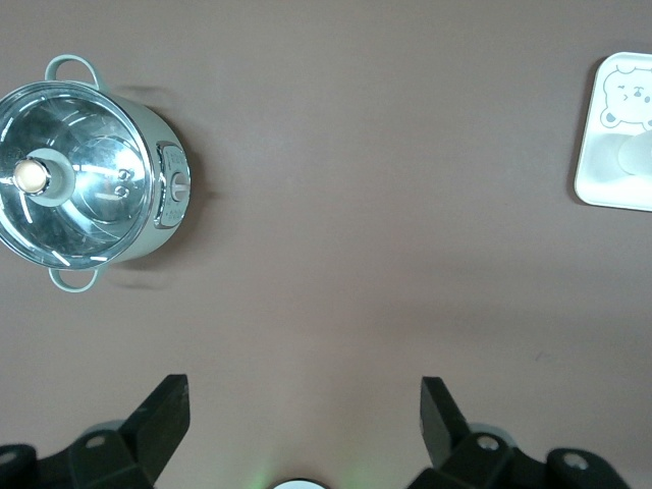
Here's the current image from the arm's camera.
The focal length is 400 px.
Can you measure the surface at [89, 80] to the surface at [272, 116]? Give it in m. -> 0.297
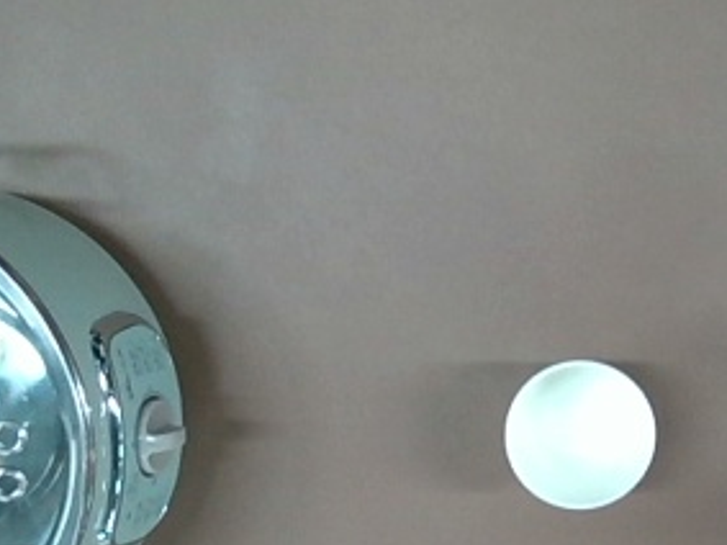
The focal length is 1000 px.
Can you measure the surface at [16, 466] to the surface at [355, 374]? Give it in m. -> 0.190
